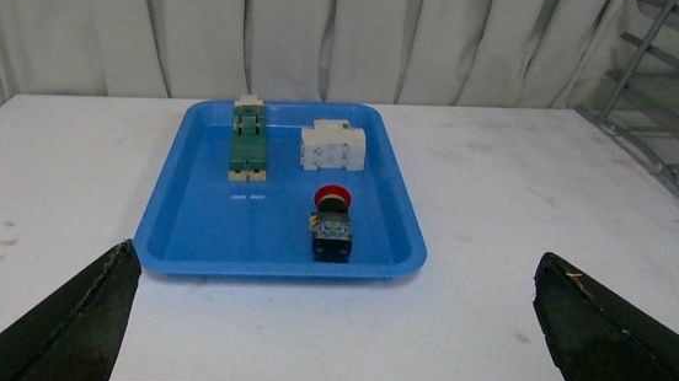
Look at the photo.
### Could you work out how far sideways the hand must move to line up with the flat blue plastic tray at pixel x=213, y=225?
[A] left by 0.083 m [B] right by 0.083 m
A

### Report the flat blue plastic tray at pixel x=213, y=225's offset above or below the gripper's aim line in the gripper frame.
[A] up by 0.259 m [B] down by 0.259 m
B

